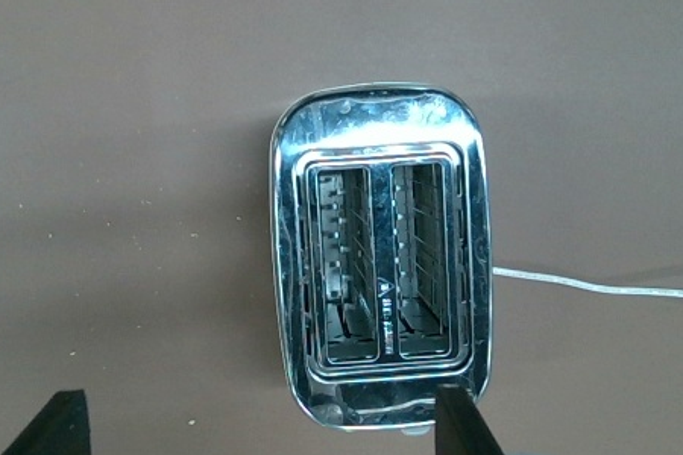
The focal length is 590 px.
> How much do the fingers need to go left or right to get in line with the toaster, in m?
right by 0.070 m
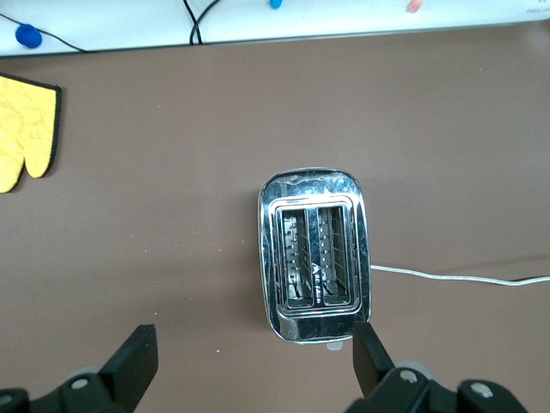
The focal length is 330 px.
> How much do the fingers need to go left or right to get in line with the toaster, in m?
right by 0.068 m
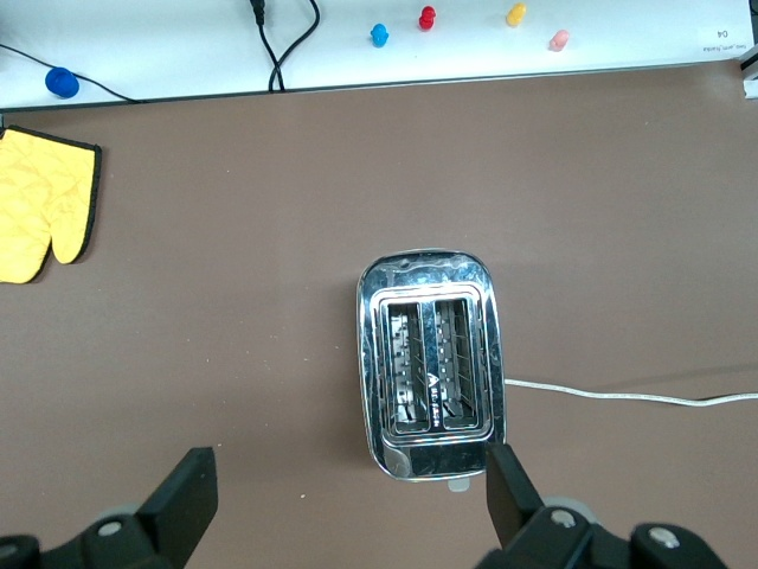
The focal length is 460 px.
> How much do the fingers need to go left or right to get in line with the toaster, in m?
right by 0.068 m
